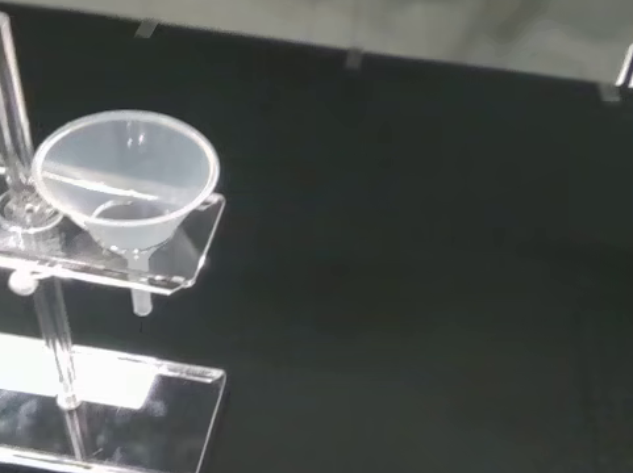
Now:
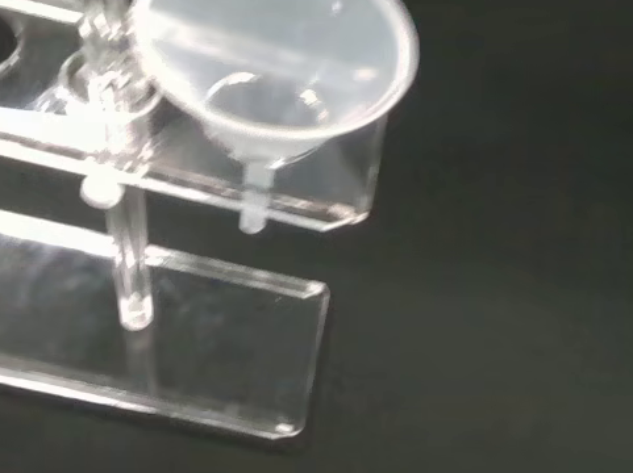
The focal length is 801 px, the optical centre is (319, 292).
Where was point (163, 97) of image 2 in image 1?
[64, 216]
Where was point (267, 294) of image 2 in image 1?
[176, 380]
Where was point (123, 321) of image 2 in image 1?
[58, 403]
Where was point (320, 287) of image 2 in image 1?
[220, 372]
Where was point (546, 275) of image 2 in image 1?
[406, 358]
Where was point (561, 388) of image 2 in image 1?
[412, 442]
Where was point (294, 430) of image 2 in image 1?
out of view
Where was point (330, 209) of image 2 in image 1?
[172, 279]
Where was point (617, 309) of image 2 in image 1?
[463, 381]
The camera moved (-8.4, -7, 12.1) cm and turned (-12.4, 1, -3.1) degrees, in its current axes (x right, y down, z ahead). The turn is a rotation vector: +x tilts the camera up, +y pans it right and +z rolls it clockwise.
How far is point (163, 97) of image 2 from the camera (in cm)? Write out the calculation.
Match in image 1: (64, 216)
Lens distortion: small
Without the rotation = (64, 216) rotated by (12.4, -1, 3.1) degrees = (45, 18)
Parallax in x = 45 - 163 = -118 px
Pixels from centre = 45 - 319 = -274 px
Depth = (focal length * move right - pixels from centre * move ahead) / parallax = (801 * (-8.4) - (-274) * 12.1) / (-118) = (-6728.4 - (-3315.4)) / (-118) = -3413 / (-118) = 28.9 cm
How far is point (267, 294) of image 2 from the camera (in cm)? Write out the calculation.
Match in image 1: (176, 380)
Lens distortion: small
Without the rotation = (176, 380) rotated by (12.4, -1, 3.1) degrees = (162, 198)
Parallax in x = 162 - 267 = -105 px
Pixels from centre = 162 - 319 = -157 px
Depth = (focal length * move right - pixels from centre * move ahead) / parallax = (801 * (-8.4) - (-157) * 12.1) / (-105) = (-6728.4 - (-1899.7)) / (-105) = -4828.7 / (-105) = 46.0 cm
